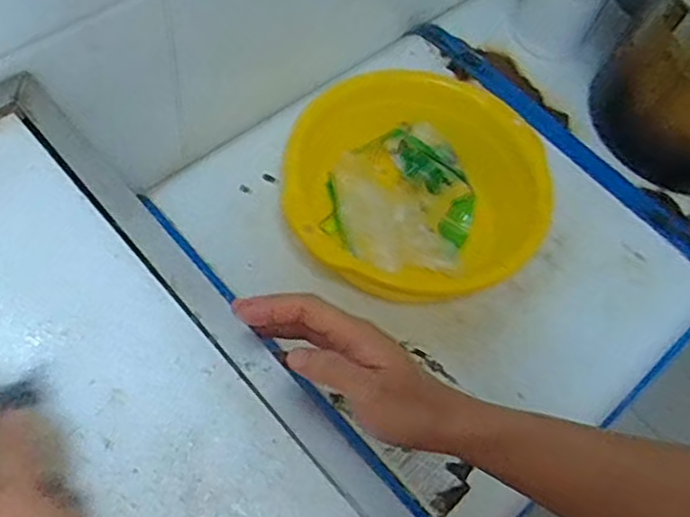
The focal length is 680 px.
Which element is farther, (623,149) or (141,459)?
(623,149)

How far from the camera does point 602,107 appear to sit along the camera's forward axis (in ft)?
3.183

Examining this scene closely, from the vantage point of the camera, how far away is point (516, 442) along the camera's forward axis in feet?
1.457

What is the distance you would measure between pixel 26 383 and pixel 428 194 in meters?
0.527

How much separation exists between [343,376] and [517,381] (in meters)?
0.397

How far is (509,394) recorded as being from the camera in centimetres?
75.9

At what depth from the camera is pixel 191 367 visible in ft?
1.546

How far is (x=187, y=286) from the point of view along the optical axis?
49.2 centimetres

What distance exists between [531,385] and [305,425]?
387 millimetres

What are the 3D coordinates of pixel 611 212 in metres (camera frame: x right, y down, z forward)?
(0.347, -0.061, 0.903)

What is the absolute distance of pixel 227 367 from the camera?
1.550ft

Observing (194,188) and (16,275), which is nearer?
(16,275)

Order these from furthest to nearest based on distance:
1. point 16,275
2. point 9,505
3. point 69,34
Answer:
point 69,34
point 16,275
point 9,505

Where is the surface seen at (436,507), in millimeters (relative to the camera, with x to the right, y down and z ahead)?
(91, 249, 686)

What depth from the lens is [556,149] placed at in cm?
93.7

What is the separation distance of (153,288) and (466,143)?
464 millimetres

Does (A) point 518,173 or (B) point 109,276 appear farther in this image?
(A) point 518,173

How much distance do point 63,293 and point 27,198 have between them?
91mm

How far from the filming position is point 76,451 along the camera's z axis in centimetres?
43.4

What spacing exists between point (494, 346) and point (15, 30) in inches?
22.75

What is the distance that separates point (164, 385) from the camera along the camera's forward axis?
1.525ft

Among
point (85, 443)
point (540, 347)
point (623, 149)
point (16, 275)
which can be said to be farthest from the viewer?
point (623, 149)

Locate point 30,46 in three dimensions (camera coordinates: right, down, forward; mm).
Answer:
(-266, -180, 557)
